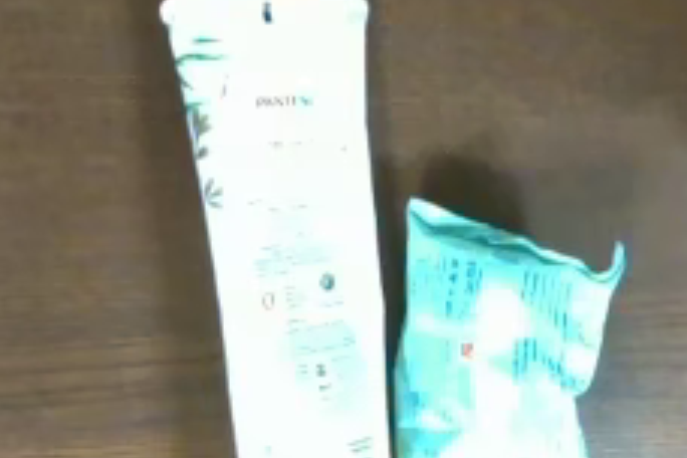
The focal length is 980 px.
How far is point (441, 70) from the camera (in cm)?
37.0
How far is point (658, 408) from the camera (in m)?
0.378
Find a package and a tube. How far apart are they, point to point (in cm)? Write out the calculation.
Package: at (504, 299), depth ≈ 32.9 cm
Tube: at (269, 43), depth ≈ 34.1 cm
Offset across the image ≈ 11.7 cm
Depth offset = 34.1 - 32.9 = 1.2 cm
Straight-line distance = √(offset across the image² + depth offset²) = √(11.7² + 1.2²) = 11.8 cm
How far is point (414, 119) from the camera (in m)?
0.368
